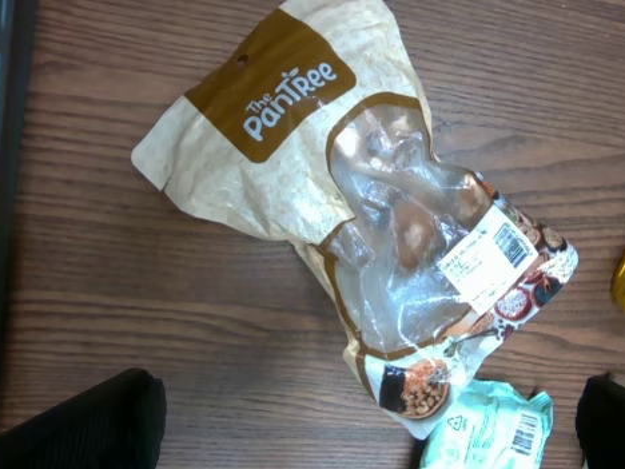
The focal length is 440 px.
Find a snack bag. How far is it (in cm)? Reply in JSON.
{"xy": [287, 154], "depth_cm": 20.0}
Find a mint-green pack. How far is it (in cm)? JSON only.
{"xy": [492, 432], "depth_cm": 25.9}
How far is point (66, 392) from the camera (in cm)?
23.7
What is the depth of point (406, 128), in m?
0.234
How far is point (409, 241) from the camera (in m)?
0.232
